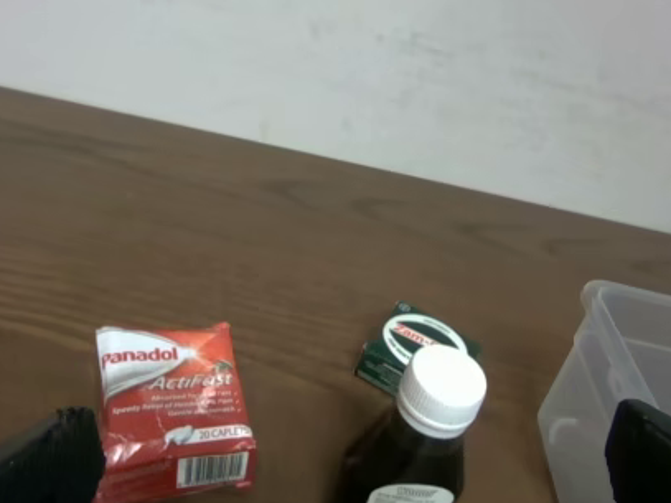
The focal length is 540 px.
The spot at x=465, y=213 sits 57 centimetres from the camera.
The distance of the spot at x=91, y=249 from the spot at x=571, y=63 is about 49 centimetres.
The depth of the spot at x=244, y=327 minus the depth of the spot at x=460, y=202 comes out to -24 centimetres.
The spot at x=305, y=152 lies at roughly 61 centimetres from the camera.
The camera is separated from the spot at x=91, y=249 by 39 centimetres.
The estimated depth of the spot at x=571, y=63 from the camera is 55 centimetres.
